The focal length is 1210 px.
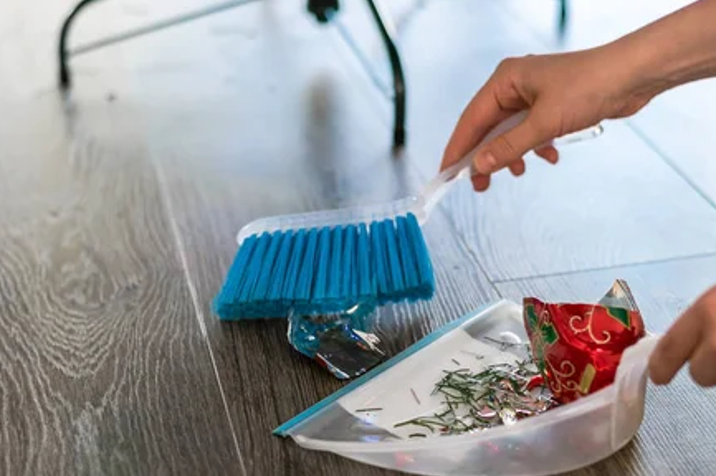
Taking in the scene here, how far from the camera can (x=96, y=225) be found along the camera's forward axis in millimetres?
1129

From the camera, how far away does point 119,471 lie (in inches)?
31.6

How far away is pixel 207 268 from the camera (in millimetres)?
1056

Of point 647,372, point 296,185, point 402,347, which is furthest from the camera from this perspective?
point 296,185

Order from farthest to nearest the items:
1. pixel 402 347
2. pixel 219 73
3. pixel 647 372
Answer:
pixel 219 73 → pixel 402 347 → pixel 647 372

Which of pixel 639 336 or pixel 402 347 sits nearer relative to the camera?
pixel 639 336

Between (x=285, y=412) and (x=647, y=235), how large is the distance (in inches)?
16.1

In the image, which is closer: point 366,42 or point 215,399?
point 215,399

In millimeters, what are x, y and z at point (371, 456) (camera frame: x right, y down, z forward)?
(9, 145, 802)

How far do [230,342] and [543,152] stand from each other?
286mm

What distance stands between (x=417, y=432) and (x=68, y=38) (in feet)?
3.05

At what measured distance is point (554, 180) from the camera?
1.20 metres

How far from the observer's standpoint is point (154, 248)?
3.57 ft

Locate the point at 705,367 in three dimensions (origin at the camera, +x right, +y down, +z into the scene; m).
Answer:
(0.19, 0.07, 0.64)

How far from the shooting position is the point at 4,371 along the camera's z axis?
909 millimetres

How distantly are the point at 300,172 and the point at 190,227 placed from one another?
152 mm

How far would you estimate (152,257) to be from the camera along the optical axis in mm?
1076

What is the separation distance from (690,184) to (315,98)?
1.47 feet

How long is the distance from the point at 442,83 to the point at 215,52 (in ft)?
0.98

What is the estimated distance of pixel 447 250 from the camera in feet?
3.54

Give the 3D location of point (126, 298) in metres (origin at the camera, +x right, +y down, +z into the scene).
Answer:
(-0.19, 0.05, 1.01)

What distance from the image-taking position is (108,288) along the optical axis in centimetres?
102
